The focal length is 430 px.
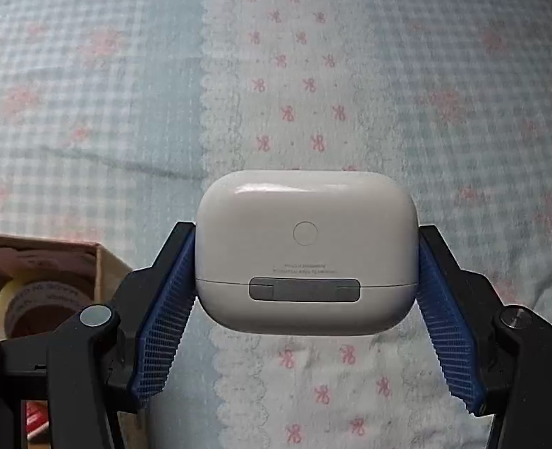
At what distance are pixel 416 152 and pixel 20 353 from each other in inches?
14.25

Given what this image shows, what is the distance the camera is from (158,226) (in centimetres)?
35.4

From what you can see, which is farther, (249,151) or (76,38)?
(76,38)

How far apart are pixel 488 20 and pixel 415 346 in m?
0.379

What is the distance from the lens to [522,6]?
439 mm

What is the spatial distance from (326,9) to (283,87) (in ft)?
0.384

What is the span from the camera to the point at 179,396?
31.7 cm

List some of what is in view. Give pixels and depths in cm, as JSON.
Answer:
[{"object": "tape roll", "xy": [32, 303], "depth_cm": 29.0}, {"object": "blue checked quilt", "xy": [60, 85], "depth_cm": 38.6}, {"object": "white earbud case", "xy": [304, 259], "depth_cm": 10.3}]

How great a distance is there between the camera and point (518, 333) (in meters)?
0.072

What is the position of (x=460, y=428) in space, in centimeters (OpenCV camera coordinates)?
(14.2, 17.4, 30.3)

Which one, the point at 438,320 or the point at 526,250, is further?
the point at 526,250

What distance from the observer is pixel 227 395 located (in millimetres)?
318

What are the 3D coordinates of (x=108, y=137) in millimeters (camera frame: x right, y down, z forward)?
(-155, -74, 372)

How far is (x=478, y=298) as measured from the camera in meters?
0.085

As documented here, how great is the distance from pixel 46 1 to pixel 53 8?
20mm

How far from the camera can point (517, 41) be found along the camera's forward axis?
42.0 cm

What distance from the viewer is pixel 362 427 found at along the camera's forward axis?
309 mm
